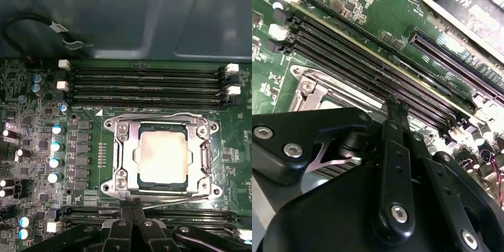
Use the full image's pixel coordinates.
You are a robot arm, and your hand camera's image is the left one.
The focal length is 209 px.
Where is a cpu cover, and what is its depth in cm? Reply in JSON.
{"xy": [129, 152], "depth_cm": 17.7}
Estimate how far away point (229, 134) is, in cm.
18.5
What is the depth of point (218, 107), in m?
0.187
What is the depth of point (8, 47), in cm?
17.7
